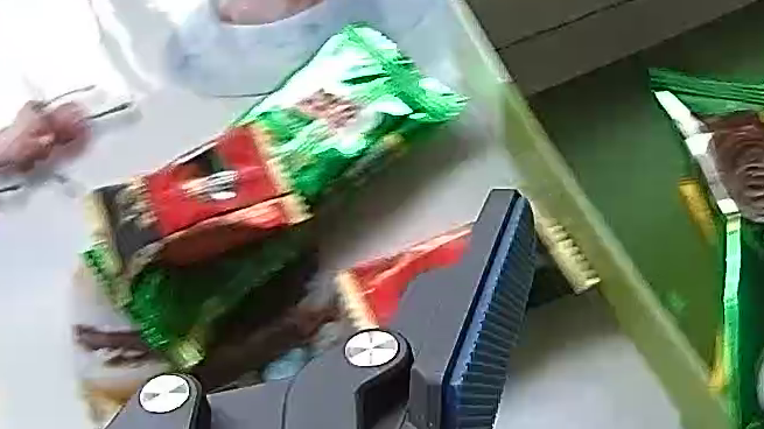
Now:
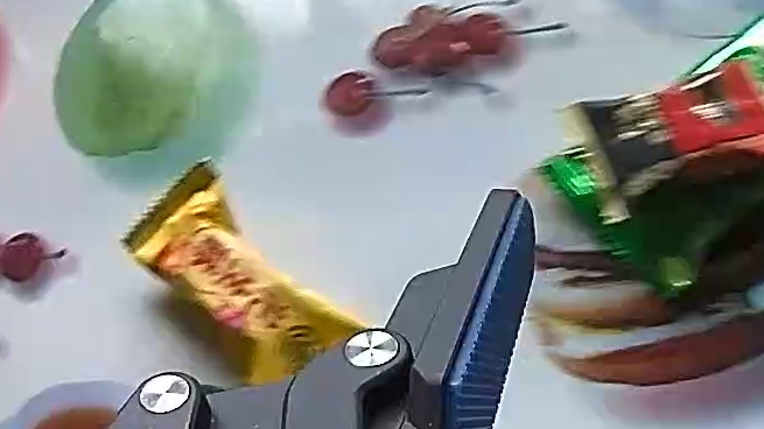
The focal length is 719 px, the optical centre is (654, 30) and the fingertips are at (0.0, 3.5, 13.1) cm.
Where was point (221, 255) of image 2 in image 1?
out of view
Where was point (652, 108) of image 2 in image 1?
[142, 191]
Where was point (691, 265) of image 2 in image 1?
[198, 343]
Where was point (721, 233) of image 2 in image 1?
[227, 311]
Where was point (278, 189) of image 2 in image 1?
out of view
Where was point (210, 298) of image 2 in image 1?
out of view
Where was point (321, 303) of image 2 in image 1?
out of view
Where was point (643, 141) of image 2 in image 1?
[135, 225]
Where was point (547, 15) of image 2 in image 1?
[118, 95]
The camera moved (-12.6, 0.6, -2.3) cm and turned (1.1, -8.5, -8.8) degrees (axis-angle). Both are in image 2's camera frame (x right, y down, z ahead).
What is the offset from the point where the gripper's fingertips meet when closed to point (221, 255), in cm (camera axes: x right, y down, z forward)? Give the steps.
In image 1: out of view, so can't triangulate
Depth by eye ≈ 15.8 cm
Right of the camera ≈ -11.4 cm
Down from the camera ≈ 6.0 cm
Offset = (right, down, depth) - fingertips = (-11.4, 6.0, 15.8) - (0.0, 3.5, 13.1) = (-11.4, 2.5, 2.7) cm
Is that point where the fingertips would close? no
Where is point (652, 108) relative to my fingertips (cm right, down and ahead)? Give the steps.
In image 1: (142, 191)
Lens distortion: too large to triangulate
Depth by eye ≈ 20.7 cm
Right of the camera = (x - centre x) × depth / focal length = (652 - 654) × 20.7 / 719 = -0.1 cm
Down from the camera = (y - centre y) × depth / focal length = (108 - 30) × 20.7 / 719 = 2.2 cm
Offset = (right, down, depth) - fingertips = (-0.1, 2.2, 20.7) - (0.0, 3.5, 13.1) = (-0.1, -1.3, 7.6) cm
Is that point where the fingertips would close? no
